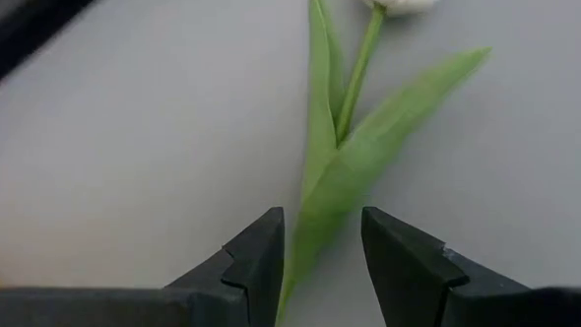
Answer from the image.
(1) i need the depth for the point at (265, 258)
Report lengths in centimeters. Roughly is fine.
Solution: Roughly 7 cm.
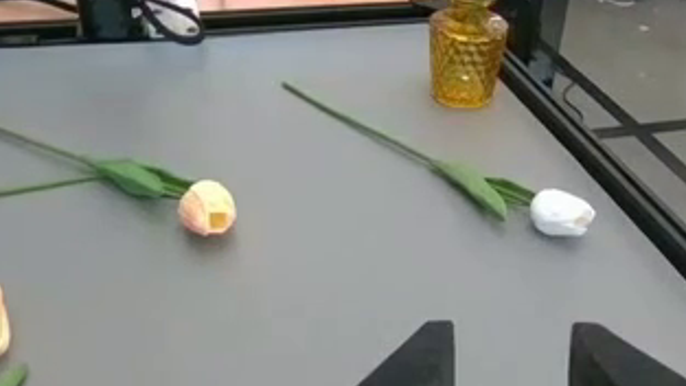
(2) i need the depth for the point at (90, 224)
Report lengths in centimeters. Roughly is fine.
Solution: Roughly 51 cm.
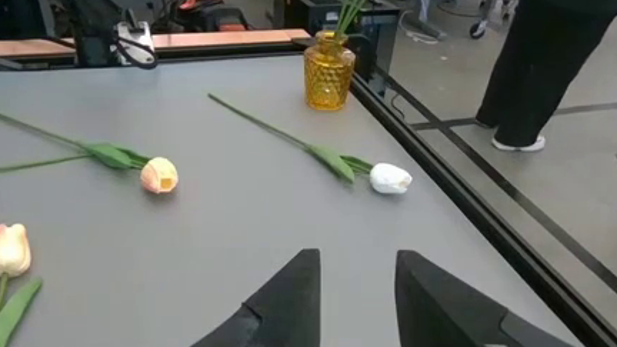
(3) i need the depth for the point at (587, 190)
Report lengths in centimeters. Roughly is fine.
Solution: Roughly 204 cm.
